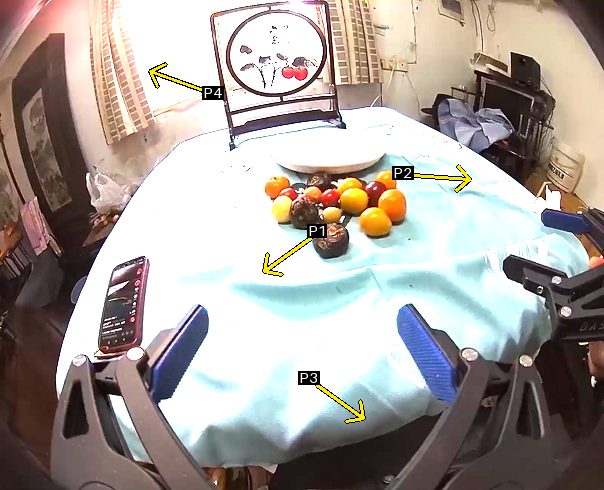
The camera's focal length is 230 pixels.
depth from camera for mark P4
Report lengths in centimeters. 87.2
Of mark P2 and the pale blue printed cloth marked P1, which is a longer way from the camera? mark P2
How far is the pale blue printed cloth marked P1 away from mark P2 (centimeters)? 42.6
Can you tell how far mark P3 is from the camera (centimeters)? 13.1
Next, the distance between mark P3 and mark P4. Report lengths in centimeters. 164.0
